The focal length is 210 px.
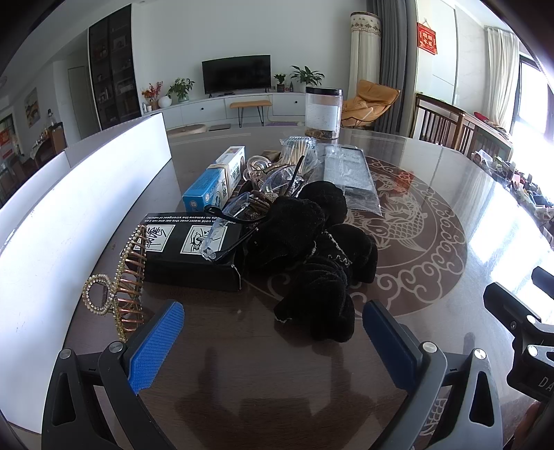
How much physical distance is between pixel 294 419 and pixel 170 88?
3.353 m

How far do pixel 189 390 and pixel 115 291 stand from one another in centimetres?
8.2

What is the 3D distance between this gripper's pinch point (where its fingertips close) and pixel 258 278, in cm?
4.3

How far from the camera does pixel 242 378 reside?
0.115 metres

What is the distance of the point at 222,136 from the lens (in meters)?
0.460

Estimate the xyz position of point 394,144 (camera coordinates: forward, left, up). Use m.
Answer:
(0.451, -0.323, 0.251)

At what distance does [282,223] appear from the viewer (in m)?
0.147

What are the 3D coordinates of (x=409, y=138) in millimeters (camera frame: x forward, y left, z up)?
(517, -438, 321)

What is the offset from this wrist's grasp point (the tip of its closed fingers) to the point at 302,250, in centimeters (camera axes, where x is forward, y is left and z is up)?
(1.3, -2.1, 2.8)

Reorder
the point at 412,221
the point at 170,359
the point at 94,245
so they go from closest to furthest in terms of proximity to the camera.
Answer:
the point at 170,359 < the point at 94,245 < the point at 412,221

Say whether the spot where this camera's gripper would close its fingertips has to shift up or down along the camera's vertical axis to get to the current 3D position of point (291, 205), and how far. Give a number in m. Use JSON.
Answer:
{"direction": "up", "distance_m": 0.060}

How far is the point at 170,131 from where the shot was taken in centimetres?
235.5

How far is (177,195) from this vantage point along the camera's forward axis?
270mm

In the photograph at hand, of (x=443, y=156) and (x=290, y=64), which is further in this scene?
(x=290, y=64)

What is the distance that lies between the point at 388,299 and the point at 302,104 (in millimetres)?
2886

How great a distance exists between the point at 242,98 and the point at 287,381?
2.897 meters

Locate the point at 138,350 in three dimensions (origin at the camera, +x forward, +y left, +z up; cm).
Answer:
(6.2, 5.1, -4.3)

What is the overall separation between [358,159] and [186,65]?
3.060 meters

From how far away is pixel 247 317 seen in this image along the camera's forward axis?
0.147 metres

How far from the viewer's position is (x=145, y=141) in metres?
0.272

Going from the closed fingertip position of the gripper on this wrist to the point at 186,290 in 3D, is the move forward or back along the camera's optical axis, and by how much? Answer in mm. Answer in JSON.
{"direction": "forward", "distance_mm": 33}

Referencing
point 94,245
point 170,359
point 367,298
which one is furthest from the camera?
point 94,245

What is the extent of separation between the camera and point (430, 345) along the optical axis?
61 mm

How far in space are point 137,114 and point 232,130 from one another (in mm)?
2992

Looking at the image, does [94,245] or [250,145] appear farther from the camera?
[250,145]

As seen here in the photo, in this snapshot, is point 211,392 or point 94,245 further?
point 94,245

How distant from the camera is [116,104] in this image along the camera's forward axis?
2.059m
